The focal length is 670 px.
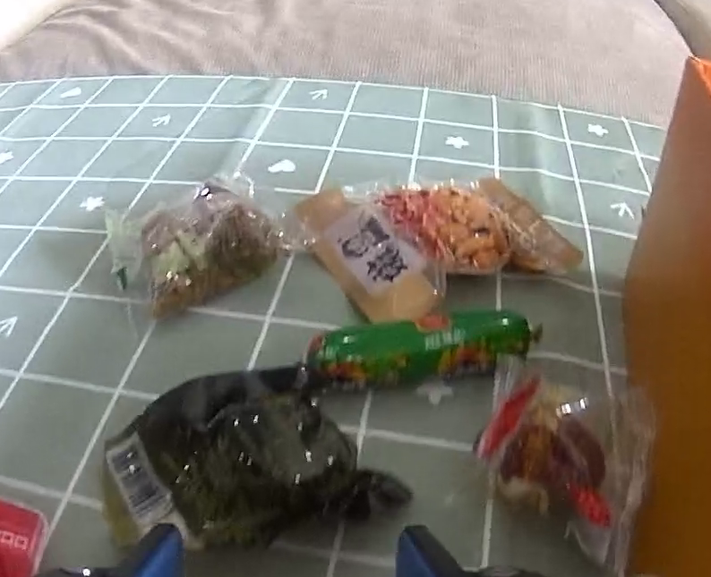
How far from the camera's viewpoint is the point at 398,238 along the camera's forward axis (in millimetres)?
292

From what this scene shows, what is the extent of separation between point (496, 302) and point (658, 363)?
0.09 m

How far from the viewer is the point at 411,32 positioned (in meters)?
0.55

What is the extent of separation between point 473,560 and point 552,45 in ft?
1.58

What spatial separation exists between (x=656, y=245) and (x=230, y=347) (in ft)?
0.58

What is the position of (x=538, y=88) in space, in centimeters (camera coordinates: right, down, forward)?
(14.2, -15.7, 49.1)

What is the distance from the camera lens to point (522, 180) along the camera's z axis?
1.209 ft

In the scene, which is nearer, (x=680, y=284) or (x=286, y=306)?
(x=680, y=284)

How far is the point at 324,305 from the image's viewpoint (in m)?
0.28

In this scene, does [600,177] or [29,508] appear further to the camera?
[600,177]

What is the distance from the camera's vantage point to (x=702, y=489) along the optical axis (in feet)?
0.50

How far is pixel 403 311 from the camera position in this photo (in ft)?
0.87

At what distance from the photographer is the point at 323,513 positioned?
203 mm

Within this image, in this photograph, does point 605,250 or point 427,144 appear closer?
point 605,250

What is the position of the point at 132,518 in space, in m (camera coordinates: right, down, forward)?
(-0.070, 0.071, 0.194)

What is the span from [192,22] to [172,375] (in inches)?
16.90

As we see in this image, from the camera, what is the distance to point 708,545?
139 millimetres

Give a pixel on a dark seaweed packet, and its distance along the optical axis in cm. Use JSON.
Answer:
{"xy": [244, 472], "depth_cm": 19.3}
